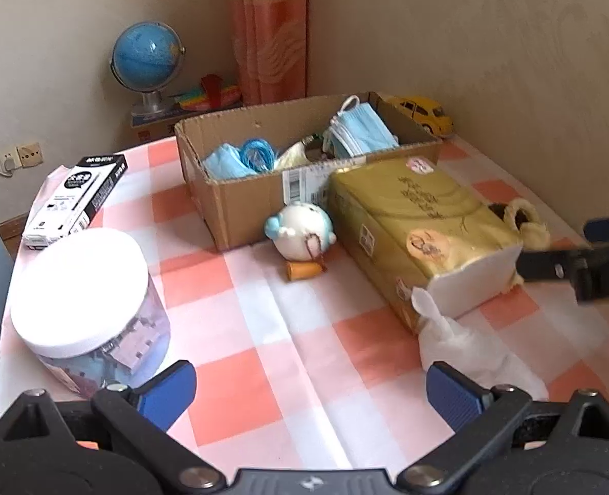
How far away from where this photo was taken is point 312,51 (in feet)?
2.846

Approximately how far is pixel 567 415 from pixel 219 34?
1335 mm

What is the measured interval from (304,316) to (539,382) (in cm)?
17.7

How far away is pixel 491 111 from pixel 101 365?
1.657 feet

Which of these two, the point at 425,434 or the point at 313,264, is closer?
the point at 425,434

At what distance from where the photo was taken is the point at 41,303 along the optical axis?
0.192 m

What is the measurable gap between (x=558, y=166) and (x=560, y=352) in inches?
9.27

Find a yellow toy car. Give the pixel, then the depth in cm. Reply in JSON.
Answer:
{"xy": [422, 110], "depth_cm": 48.8}

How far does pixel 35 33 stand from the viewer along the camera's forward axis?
0.822m

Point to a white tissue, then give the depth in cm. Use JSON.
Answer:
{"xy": [463, 346], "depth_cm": 21.8}

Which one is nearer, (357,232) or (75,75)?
(357,232)

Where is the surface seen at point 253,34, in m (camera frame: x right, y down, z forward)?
(-0.125, -0.513, 0.812)

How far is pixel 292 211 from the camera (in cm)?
28.7

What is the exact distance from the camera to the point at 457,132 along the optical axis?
0.509 m

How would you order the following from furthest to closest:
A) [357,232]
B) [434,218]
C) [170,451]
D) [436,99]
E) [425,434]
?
[436,99]
[357,232]
[434,218]
[425,434]
[170,451]

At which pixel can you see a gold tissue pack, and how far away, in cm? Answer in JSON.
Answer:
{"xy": [422, 233], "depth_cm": 24.6}

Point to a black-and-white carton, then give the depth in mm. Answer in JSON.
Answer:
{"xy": [78, 197], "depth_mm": 361}

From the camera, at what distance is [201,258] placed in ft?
1.044

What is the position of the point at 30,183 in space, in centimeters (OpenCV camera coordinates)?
(-99.2, -25.1, 111.6)

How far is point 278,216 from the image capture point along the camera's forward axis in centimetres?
28.7

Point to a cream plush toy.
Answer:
(522, 223)

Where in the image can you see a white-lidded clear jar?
[86, 305]

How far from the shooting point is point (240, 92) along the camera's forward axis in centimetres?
108.0
